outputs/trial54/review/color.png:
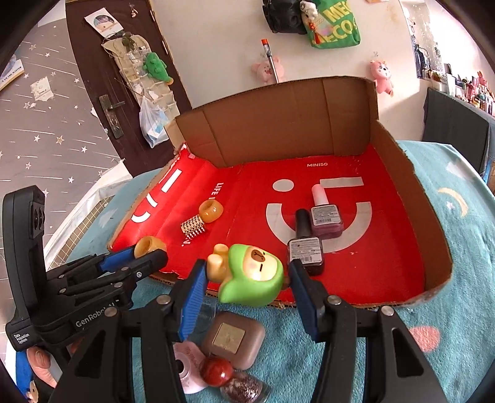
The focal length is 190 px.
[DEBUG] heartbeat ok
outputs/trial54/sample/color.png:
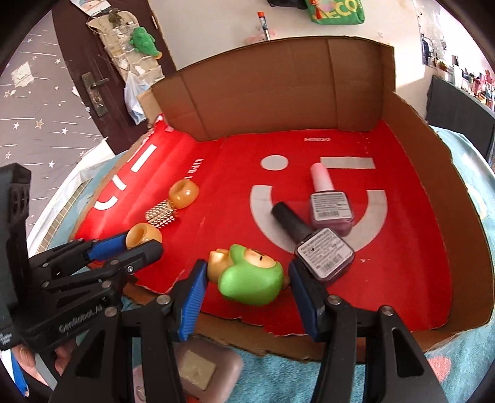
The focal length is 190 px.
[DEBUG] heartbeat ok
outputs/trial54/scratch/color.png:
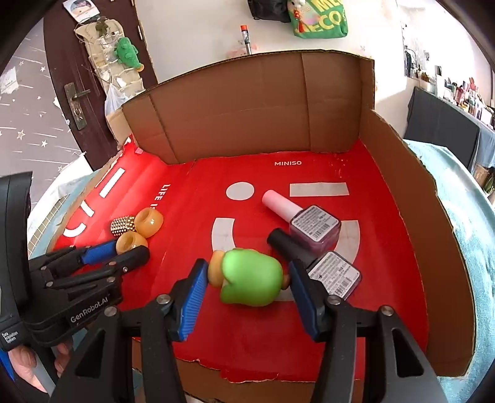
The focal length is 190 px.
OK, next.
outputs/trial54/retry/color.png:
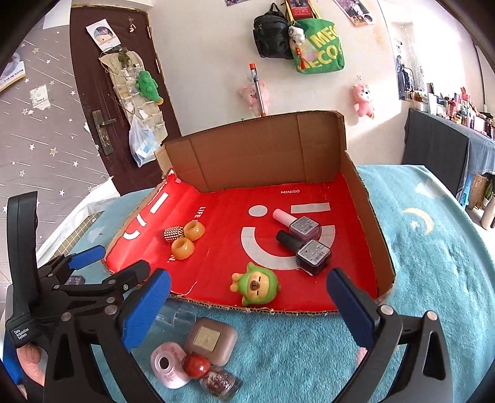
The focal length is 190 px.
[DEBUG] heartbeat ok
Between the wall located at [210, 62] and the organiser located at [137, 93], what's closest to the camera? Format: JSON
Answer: {"answer": "organiser"}
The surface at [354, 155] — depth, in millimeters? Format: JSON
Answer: {"answer_mm": 1253}
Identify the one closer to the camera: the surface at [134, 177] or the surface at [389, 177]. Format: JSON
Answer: {"answer": "surface at [389, 177]"}
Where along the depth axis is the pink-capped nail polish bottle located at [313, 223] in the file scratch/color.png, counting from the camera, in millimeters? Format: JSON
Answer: {"answer_mm": 141}
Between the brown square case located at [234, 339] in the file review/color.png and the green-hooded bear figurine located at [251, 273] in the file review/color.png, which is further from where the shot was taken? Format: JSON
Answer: {"answer": "brown square case"}
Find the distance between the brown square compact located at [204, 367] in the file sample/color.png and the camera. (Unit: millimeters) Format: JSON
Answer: {"answer_mm": 91}
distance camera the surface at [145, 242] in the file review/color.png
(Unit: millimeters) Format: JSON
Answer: {"answer_mm": 176}
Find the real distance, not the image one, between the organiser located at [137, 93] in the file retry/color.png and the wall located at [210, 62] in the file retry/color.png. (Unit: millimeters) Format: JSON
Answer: {"answer_mm": 561}
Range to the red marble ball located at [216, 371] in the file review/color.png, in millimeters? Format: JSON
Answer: {"answer_mm": 102}
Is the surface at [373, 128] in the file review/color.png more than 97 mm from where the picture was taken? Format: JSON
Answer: {"answer": true}
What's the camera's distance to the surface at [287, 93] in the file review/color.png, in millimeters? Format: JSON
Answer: {"answer_mm": 243}
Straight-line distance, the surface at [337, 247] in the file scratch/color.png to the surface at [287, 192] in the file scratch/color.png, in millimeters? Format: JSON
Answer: {"answer_mm": 85}
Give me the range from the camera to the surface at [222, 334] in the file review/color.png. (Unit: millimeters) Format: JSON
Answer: {"answer_mm": 138}
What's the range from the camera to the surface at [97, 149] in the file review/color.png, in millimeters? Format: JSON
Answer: {"answer_mm": 590}
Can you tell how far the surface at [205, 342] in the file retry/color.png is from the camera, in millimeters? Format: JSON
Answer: {"answer_mm": 153}
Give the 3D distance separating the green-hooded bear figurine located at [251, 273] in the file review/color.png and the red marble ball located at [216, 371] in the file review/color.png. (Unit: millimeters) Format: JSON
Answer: {"answer_mm": 85}
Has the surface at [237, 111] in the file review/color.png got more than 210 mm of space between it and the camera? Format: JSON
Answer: {"answer": true}
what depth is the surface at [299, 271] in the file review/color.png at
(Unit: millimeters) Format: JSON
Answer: {"answer_mm": 98}
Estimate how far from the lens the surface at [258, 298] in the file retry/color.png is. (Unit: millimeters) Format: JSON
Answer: {"answer_mm": 174}
